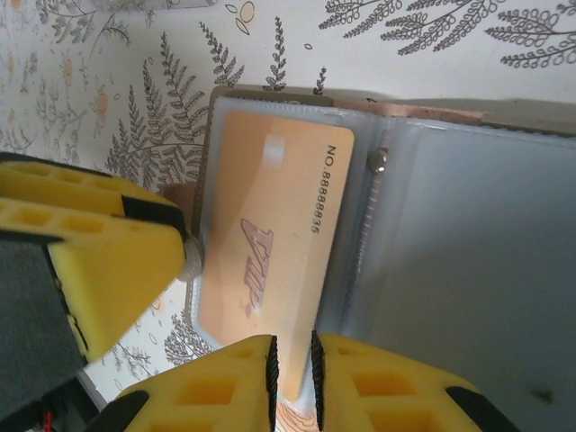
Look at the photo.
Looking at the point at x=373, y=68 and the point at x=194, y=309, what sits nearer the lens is the point at x=373, y=68.
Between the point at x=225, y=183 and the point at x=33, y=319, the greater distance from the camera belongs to the point at x=225, y=183.
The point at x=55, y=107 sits 25.6 centimetres from the camera.
